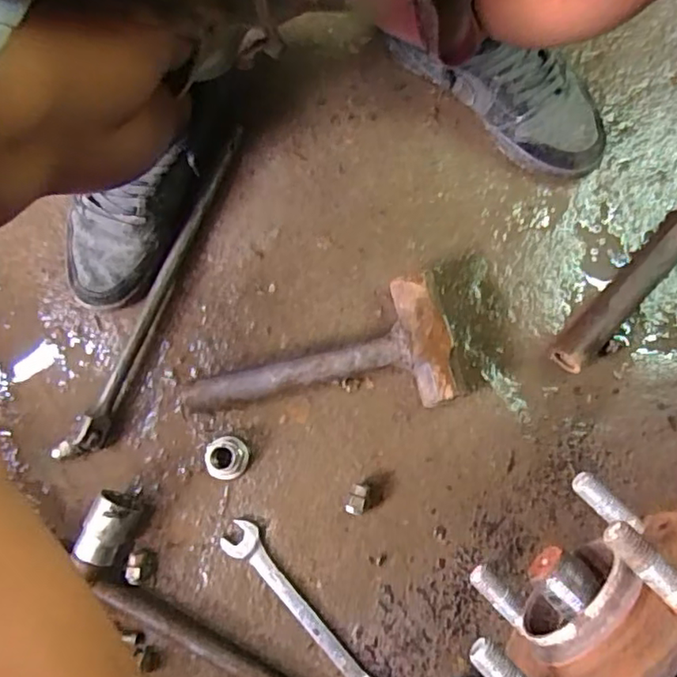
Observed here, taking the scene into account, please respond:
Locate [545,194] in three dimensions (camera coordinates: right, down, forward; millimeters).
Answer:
(213, -149, 621)

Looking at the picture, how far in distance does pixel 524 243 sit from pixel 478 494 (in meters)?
0.256

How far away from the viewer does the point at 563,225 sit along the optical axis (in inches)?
24.15

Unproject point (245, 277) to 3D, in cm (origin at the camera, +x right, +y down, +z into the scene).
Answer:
(-9.5, -6.3, 61.8)

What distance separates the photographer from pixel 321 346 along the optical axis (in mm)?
603

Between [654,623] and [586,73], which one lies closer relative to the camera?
[654,623]

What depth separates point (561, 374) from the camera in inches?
23.22

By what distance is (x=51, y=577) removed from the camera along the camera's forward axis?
9.65 inches

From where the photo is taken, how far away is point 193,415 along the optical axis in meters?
0.592

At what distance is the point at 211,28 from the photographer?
1.164 feet

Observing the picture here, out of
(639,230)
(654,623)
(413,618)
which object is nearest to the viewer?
(654,623)

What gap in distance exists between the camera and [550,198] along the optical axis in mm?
620

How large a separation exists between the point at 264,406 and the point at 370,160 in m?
0.281

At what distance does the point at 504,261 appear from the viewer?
61.5 cm

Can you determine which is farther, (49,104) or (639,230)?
(639,230)

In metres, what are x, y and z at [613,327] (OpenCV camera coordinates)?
(0.261, -0.011, 0.573)

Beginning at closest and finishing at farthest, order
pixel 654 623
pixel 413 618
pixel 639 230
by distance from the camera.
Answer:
pixel 654 623 < pixel 413 618 < pixel 639 230

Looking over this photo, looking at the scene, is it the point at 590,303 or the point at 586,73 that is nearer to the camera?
the point at 590,303

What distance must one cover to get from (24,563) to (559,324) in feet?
1.656

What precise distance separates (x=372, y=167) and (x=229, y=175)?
0.492 feet

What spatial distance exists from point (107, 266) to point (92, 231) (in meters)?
0.037

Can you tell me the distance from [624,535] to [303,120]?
54.4 centimetres

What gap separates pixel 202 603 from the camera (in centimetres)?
56.0
